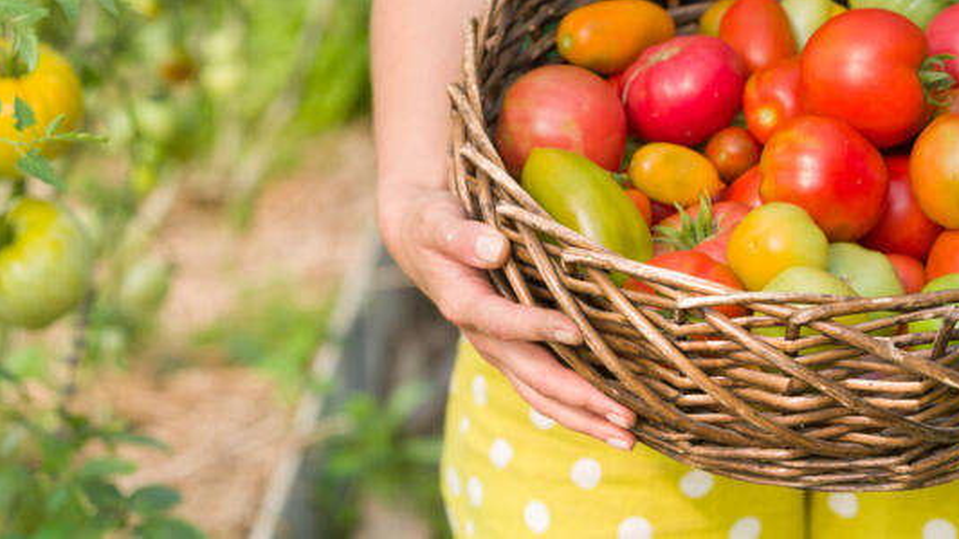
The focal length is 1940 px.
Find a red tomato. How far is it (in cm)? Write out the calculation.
Position in the image: (826, 173)
Opposite edges: (783, 128), (873, 222)
Size in pixels = √((873 − 783)² + (222 − 128)²) = 130 px
Physical size ≈ 6.9 cm
Distance = focal length × physical size / size in pixels = 1940 × 6.9 / 130 = 103.0 cm
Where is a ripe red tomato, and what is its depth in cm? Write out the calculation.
Position in the image: (867, 74)
Opposite edges: (828, 20), (911, 136)
Size in pixels = √((911 − 828)² + (136 − 20)²) = 143 px
Physical size ≈ 7.8 cm
Distance = focal length × physical size / size in pixels = 1940 × 7.8 / 143 = 105.8 cm
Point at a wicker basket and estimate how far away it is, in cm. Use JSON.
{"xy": [840, 366], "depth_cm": 89.0}
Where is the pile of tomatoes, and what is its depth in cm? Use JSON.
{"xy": [837, 136], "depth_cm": 103.4}
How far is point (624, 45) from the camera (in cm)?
112.5
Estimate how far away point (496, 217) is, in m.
0.949
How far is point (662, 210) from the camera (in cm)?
109.6
